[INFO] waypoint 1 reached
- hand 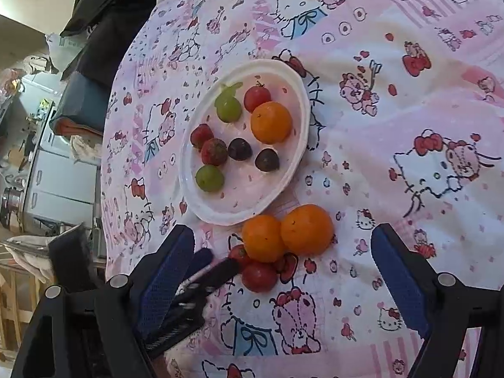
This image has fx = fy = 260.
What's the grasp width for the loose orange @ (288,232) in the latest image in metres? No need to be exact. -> 0.04 meters
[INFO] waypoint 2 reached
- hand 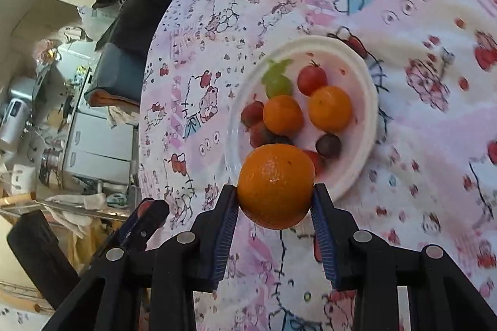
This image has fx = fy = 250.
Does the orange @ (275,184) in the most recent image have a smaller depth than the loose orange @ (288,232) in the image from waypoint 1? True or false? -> True
